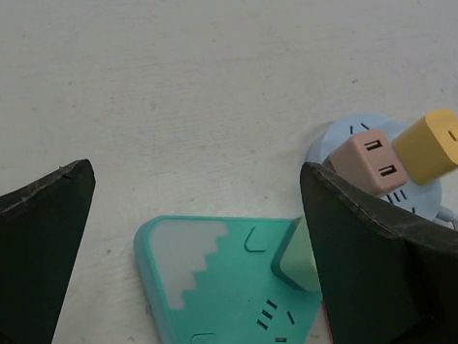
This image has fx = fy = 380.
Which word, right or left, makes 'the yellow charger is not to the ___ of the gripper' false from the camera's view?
Right.
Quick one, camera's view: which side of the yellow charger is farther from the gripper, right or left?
Right.
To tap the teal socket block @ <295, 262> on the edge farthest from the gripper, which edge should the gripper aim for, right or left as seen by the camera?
Right.
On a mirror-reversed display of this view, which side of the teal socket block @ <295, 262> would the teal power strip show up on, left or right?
Right.
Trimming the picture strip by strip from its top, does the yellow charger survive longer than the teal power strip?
No.
